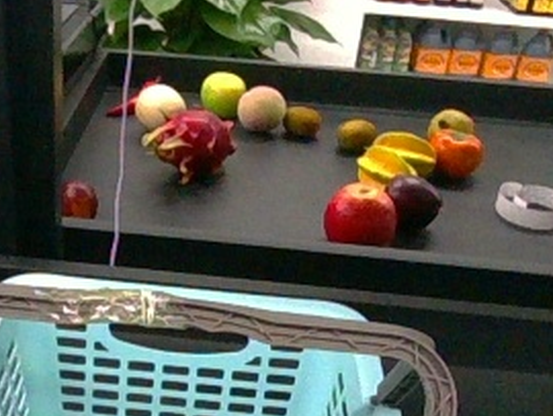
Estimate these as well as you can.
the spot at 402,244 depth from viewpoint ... 1.176 meters.
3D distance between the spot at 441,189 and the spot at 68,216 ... 0.626 meters.
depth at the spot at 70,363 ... 0.613 meters.
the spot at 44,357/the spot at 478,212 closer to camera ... The spot at 44,357.
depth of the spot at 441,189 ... 1.379 meters.
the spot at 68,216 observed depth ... 1.058 meters.
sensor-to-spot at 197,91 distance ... 1.624 meters.
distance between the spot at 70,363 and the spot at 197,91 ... 1.069 meters.
